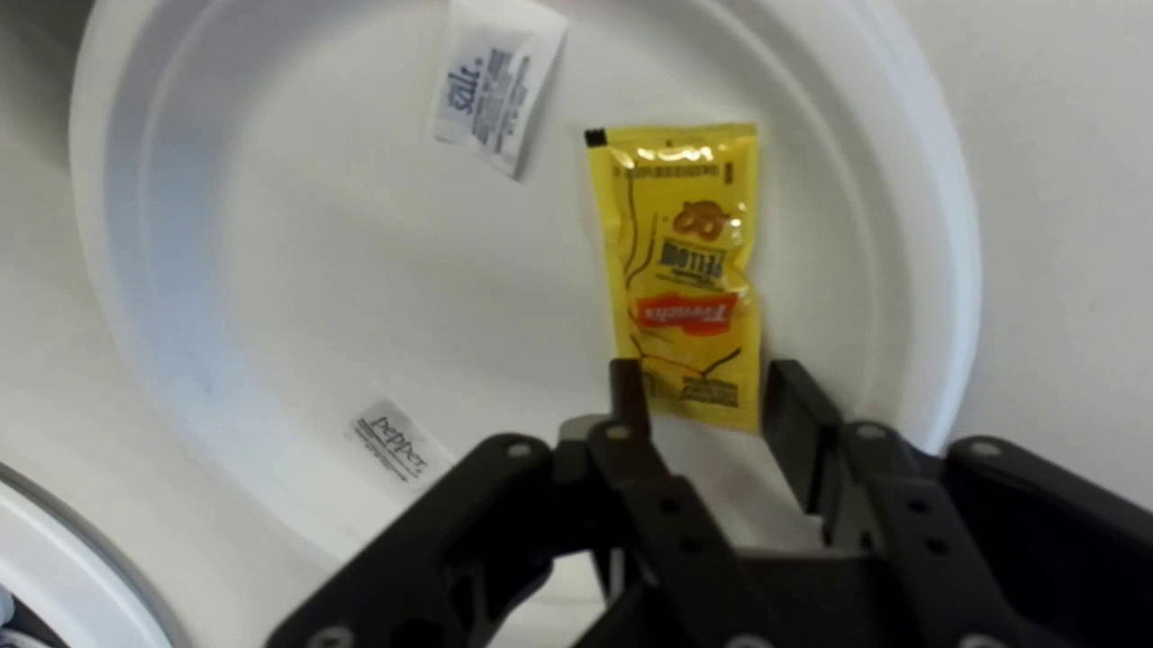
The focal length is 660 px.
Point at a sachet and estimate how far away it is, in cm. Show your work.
Location: (690, 243)
Endpoints: (607, 281), (749, 278)
Size in the image = sqrt((749 - 607)^2 + (281 - 278)^2) = 142 px
Actual size ≈ 3.4 cm
Depth = focal length * actual size / size in the image = 660 * 3.4 / 142 = 15.8 cm
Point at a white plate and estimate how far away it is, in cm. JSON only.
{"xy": [946, 234], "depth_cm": 12.7}
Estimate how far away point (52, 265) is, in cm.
22.3
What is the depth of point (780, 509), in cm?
18.1
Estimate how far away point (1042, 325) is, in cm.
14.5
